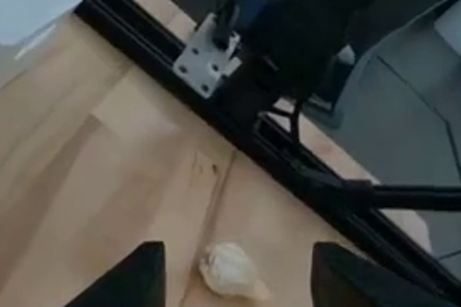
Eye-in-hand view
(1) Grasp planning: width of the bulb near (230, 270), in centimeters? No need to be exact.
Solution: 4 cm
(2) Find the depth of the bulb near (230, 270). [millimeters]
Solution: 425 mm
